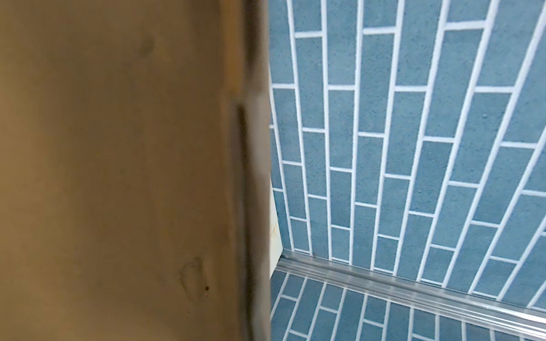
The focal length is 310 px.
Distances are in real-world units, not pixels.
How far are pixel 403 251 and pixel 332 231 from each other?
12.7cm

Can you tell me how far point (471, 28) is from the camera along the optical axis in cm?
34.2

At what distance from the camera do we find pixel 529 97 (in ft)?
1.169

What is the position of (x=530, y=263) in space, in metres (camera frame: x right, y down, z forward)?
(0.382, 0.132, 0.472)

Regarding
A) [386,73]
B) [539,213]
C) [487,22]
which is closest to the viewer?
[487,22]

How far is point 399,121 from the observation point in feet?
1.384

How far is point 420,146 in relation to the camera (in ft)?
1.417

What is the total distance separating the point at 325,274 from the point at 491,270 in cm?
27.7

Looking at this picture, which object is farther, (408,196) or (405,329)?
(405,329)

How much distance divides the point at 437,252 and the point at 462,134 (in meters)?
0.214

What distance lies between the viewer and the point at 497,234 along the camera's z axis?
18.30 inches

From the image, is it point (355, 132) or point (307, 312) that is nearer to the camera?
point (355, 132)

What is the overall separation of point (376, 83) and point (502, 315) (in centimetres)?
43.5

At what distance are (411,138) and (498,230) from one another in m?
0.187

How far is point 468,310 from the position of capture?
53.6 cm

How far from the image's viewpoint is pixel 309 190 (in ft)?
1.811

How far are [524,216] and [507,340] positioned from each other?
23.0cm

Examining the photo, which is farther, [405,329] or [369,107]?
[405,329]

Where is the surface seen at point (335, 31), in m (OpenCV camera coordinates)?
(0.073, -0.153, 0.391)

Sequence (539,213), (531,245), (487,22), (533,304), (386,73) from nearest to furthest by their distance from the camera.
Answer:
(487,22) < (386,73) < (539,213) < (531,245) < (533,304)

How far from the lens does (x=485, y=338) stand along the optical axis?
0.522 meters

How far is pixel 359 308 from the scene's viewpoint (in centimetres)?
58.7

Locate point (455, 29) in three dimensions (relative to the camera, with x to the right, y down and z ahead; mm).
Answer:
(188, -135, 347)
